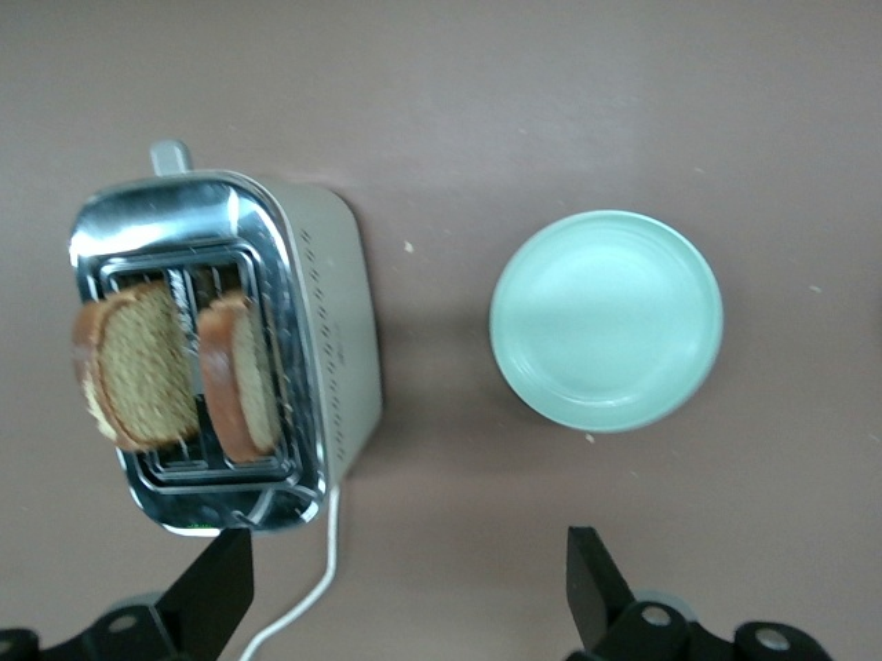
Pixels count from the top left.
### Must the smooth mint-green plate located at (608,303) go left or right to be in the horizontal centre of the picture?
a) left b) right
a) left

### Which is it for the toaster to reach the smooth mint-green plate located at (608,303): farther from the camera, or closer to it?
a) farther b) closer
a) farther

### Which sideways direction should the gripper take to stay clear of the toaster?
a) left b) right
b) right

